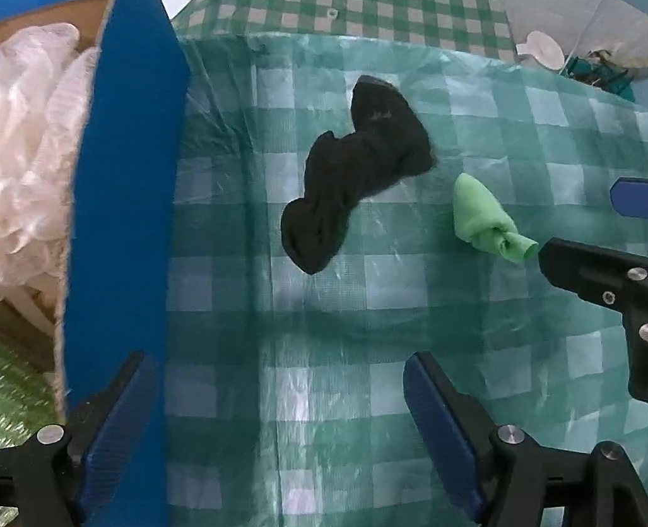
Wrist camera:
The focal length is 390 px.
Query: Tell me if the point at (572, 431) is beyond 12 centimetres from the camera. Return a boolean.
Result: true
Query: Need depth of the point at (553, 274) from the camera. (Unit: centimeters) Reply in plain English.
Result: Estimated at 12.8 centimetres.
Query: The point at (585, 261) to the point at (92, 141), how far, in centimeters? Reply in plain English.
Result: The distance is about 16.8 centimetres.
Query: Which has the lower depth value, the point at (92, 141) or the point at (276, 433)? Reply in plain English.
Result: The point at (92, 141) is closest.
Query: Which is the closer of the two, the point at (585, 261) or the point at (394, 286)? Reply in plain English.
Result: It looks like the point at (585, 261) is nearer.
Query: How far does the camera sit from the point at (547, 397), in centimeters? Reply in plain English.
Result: The depth is 21.3 centimetres.
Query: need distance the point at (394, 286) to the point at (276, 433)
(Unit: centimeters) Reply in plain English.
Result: Roughly 10.5 centimetres.
